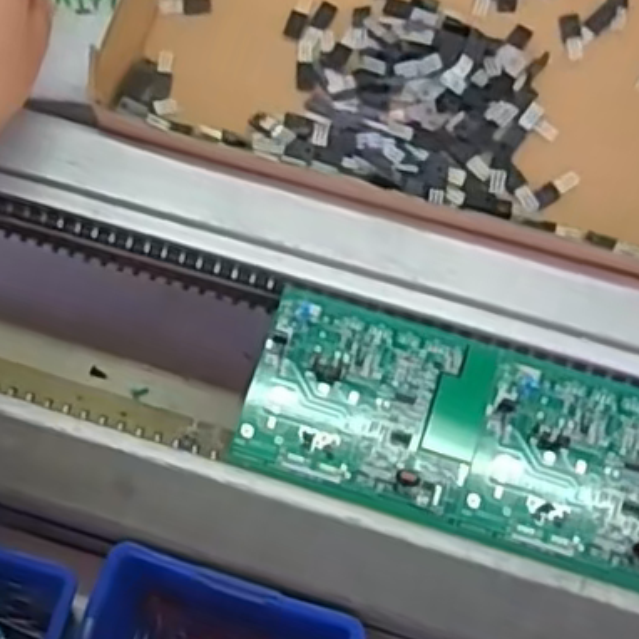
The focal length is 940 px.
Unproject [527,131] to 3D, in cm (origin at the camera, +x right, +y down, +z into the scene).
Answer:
(10.6, -9.5, 51.4)

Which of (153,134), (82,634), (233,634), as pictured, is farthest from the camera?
(153,134)

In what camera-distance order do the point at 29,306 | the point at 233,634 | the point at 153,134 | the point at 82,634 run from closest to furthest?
the point at 82,634 < the point at 233,634 < the point at 153,134 < the point at 29,306

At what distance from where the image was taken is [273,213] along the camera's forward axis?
0.482 metres

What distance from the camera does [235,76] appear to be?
526 millimetres

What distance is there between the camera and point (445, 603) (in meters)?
0.409

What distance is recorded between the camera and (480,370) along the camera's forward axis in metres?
0.466

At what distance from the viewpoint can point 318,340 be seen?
0.466 m

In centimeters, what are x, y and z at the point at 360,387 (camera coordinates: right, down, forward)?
(1.9, 3.4, 45.8)

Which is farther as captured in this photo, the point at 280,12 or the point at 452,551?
the point at 280,12

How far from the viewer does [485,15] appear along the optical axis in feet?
1.767

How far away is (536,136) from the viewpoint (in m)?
0.514

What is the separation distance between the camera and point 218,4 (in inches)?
21.32

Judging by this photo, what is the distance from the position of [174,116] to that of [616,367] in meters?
0.262

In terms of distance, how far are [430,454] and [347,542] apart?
0.060 meters

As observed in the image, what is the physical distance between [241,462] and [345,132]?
18.4 cm

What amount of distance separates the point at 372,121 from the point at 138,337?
0.209m

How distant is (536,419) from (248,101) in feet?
0.740

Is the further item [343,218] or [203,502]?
[343,218]

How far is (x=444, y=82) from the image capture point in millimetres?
516

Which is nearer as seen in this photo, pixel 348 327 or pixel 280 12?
pixel 348 327

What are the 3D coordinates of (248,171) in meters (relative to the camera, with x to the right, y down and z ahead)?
(-0.037, -0.075, 0.496)

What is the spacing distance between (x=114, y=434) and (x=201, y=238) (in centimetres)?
11.0
